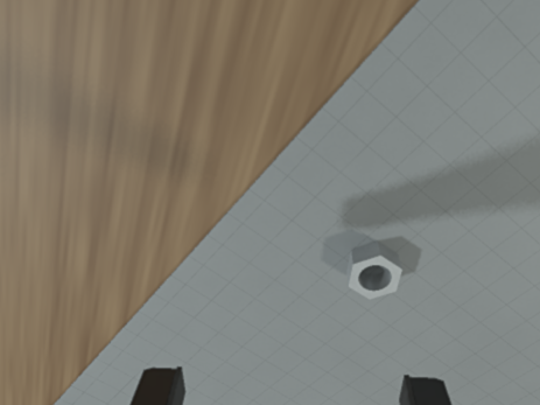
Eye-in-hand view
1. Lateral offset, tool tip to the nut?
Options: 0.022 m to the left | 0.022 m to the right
0.022 m to the right
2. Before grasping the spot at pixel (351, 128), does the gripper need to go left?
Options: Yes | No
No
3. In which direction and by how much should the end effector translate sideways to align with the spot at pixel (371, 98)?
0.016 m to the right
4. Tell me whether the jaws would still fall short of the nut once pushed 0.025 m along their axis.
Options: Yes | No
Yes
